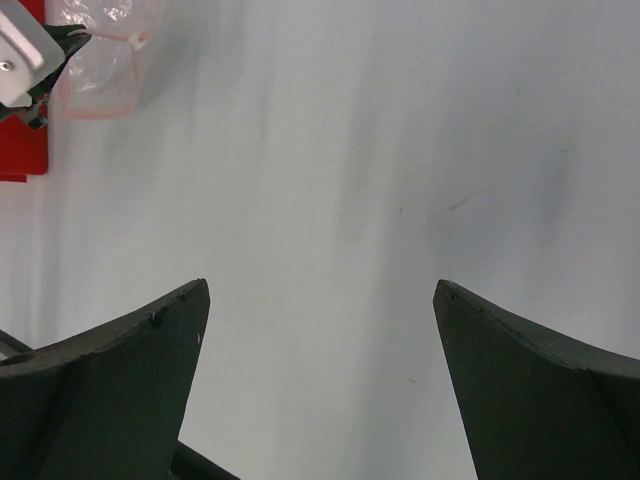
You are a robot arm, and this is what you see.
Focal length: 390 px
Which is further into the scene, the surface at (623,43) or the surface at (219,425)? Answer: The surface at (219,425).
In this image, is the surface at (400,137) over 70 cm away from the camera? Return a boolean. Answer: False
Compare the depth of the surface at (296,90) and the surface at (473,149); which is closer to the camera? Answer: The surface at (473,149).
Estimate the camera's range to the surface at (499,303). Use cm. Answer: Roughly 27.4 cm.
